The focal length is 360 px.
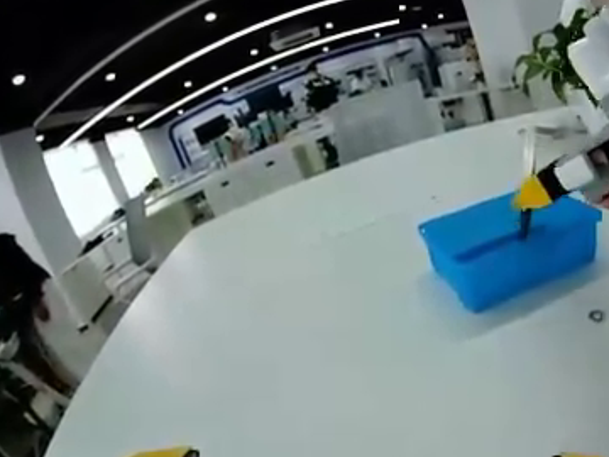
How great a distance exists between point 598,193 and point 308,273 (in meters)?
0.39

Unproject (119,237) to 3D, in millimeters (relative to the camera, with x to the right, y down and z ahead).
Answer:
(-2003, 27, 3482)

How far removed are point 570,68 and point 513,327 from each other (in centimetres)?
60.8

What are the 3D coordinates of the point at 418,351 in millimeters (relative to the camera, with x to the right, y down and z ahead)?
(97, 105, 283)

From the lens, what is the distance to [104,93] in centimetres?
439.3

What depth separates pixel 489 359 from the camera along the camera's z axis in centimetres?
23.7

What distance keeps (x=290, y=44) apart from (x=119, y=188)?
340.9cm

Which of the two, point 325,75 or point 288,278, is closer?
point 288,278

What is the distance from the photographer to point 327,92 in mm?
4846

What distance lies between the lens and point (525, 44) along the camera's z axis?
95.80 inches

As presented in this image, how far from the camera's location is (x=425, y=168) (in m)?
0.78

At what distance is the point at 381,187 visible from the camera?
771 millimetres

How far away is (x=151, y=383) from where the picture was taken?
41.5 cm

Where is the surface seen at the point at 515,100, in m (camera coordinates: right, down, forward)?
(1.891, -1.293, 2.808)

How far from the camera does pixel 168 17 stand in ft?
10.94

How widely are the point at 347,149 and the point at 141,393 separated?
146.7cm

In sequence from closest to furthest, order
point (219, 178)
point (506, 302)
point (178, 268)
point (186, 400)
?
point (506, 302), point (186, 400), point (178, 268), point (219, 178)

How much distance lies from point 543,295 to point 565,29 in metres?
0.62

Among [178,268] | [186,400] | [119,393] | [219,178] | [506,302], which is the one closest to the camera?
[506,302]

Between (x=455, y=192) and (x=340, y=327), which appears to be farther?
(x=455, y=192)

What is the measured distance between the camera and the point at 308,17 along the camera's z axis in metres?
4.74

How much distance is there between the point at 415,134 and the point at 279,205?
106.2 centimetres

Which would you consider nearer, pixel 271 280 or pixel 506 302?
pixel 506 302
